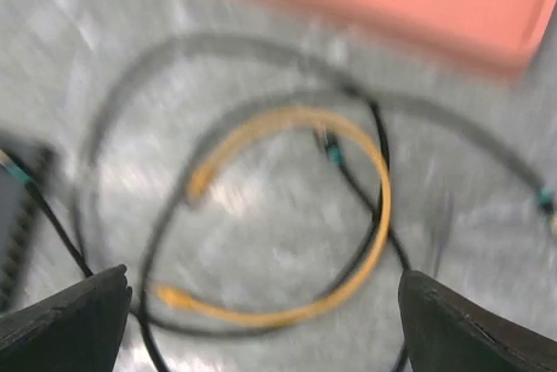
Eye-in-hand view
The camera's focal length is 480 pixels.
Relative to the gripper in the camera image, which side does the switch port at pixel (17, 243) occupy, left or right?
left
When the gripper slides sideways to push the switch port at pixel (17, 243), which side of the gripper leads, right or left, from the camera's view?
left
